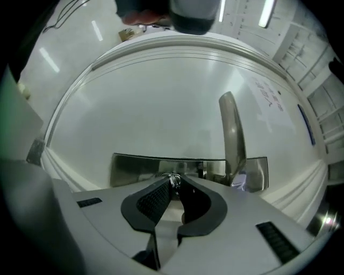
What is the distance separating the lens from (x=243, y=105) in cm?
17.2

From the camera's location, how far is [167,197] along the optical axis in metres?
0.09

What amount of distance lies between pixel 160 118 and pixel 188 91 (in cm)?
10.6

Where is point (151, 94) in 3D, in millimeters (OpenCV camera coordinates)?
(-59, -114, 200)

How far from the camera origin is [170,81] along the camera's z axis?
0.21 metres

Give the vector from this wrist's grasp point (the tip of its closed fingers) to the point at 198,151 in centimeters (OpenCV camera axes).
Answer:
(5.2, -2.7, 3.6)

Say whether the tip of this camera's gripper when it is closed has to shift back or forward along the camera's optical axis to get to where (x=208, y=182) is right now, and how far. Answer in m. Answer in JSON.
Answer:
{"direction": "back", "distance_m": 0.025}

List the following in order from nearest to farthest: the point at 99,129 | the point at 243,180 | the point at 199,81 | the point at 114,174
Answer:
the point at 243,180
the point at 114,174
the point at 99,129
the point at 199,81

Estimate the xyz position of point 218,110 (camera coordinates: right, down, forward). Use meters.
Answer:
(0.103, -0.061, 0.170)

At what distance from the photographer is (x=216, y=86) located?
0.650 feet

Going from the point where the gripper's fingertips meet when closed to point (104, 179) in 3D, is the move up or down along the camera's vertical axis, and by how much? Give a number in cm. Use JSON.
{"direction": "down", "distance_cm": 3.9}

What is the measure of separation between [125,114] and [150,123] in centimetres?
8.0

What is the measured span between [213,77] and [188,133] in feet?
0.71

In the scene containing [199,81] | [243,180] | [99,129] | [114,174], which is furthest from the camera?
[199,81]

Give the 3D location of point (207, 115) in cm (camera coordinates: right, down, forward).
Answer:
(7.6, -4.6, 16.7)

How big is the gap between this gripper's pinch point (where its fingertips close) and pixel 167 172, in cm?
2.7

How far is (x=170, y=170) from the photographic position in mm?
133

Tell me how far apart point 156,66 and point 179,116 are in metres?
0.26

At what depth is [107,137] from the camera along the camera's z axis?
166 mm

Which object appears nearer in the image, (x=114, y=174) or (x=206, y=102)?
(x=114, y=174)

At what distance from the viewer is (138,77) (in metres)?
0.24

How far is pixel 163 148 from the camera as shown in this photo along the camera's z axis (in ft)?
0.49

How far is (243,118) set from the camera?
15.9 cm

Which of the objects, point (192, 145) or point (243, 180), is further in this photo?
point (192, 145)

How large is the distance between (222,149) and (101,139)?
27.6cm

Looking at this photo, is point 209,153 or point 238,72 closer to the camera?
point 209,153

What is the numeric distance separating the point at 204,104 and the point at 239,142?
131mm
